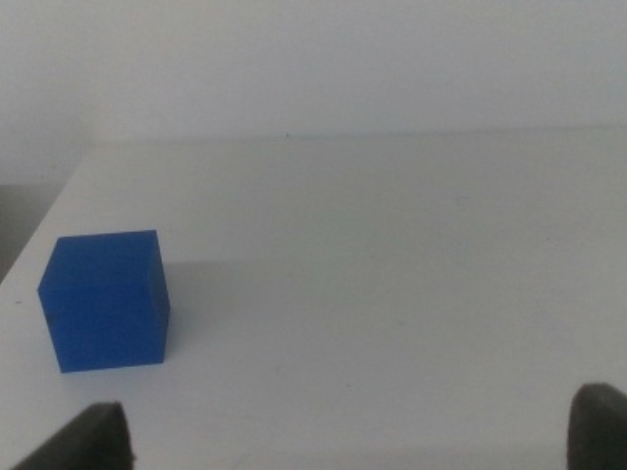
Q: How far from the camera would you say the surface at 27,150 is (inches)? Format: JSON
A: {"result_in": 25.7}
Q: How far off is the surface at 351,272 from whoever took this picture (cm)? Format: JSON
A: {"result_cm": 45.3}
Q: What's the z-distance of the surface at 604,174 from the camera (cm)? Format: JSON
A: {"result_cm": 54.7}
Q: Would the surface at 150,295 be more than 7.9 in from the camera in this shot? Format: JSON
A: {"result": true}
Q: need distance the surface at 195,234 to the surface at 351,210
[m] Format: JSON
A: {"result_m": 0.107}
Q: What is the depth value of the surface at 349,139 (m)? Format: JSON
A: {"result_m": 0.636}
